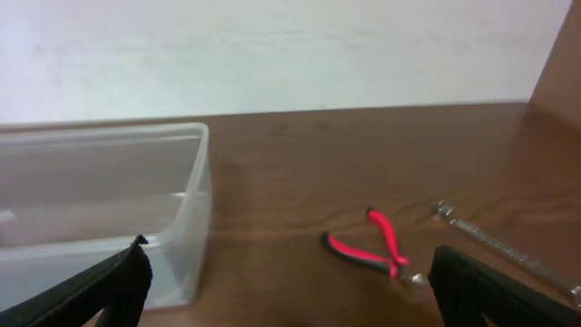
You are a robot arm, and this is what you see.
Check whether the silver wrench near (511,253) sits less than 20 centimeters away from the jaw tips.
no
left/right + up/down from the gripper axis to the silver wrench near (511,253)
right by 22.6 centimeters, then down by 13.7 centimeters
